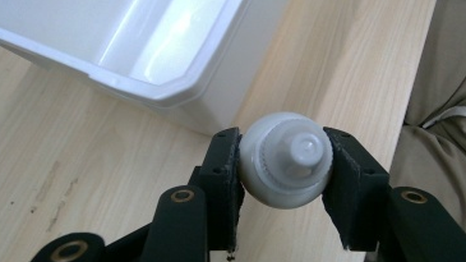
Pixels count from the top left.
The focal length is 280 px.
open gripper how much for the small white bottle at (285, 147)?
A) 0.6 cm
B) 1.3 cm
C) 2.8 cm
Answer: C
Do you think the box at (165, 38) or the small white bottle at (285, 147) is closer to the camera?
A) the small white bottle
B) the box
Answer: A
Distance from the small white bottle at (285, 147) to the box at (165, 38)?
A) 41.4 cm
B) 25.2 cm
C) 15.3 cm
D) 9.3 cm
Answer: B
